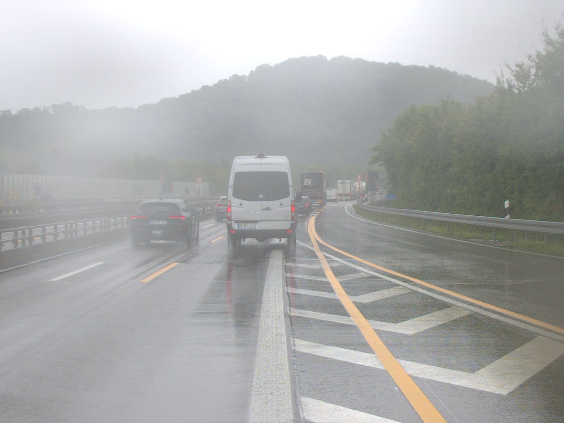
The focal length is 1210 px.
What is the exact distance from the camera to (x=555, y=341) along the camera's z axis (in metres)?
12.6

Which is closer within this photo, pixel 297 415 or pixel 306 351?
pixel 297 415

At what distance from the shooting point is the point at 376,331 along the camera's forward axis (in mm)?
13753

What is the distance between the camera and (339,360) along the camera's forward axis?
37.2ft

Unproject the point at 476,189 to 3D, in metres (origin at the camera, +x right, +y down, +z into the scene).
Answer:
(9.77, -1.08, 60.70)

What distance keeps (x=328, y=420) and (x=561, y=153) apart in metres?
37.1

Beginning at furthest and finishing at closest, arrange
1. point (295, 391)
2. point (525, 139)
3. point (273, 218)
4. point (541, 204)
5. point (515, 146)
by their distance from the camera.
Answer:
point (525, 139)
point (515, 146)
point (541, 204)
point (273, 218)
point (295, 391)

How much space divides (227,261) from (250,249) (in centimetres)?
71

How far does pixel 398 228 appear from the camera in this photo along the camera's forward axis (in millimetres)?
67496

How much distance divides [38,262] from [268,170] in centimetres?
903

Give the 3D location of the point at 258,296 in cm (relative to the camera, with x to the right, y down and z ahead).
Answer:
(-66, 233, 3325)

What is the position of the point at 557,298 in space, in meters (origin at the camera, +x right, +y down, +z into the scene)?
(6.11, 1.91, 26.81)

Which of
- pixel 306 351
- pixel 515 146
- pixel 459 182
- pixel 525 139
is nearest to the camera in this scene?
pixel 306 351

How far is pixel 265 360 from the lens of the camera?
11.2 m

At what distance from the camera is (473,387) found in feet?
31.9

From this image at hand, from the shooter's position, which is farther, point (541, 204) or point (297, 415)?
point (541, 204)

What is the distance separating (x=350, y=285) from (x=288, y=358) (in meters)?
9.15

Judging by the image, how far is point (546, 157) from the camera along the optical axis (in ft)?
156

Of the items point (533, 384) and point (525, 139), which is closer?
point (533, 384)

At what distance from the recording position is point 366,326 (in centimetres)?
1421

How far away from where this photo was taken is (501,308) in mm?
16521

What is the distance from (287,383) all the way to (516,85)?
4740 centimetres

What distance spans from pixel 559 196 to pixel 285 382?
35.7m
